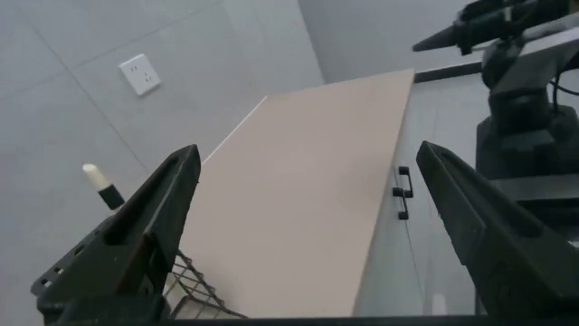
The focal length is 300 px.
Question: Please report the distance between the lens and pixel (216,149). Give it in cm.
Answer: Around 102.4 centimetres

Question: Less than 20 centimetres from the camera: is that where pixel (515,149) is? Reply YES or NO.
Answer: NO

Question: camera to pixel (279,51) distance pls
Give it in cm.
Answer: Around 138.8 centimetres

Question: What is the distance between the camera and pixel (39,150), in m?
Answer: Around 0.598 metres

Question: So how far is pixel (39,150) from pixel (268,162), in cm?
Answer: Around 51.0 centimetres

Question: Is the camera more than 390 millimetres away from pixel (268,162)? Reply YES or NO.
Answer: YES

